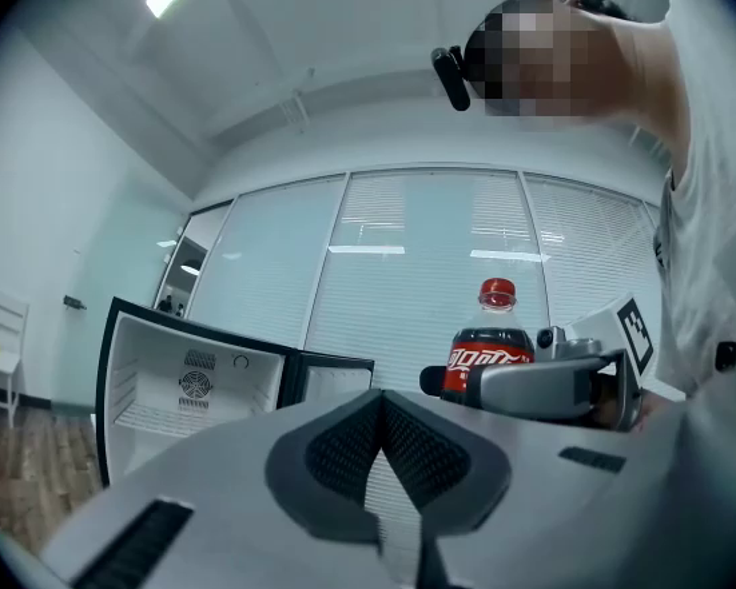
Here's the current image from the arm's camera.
i need the depth for point <337, 174>
Reply in plain English.
Answer: The camera is 1.235 m from point <337, 174>.
Point to the bottle.
Answer: <490, 346>
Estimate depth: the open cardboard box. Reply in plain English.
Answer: I'd need a view that shows the open cardboard box, and this one doesn't.
Camera-to-point <442, 199> range? Reply in plain English.
Answer: Roughly 0.986 m from the viewpoint.
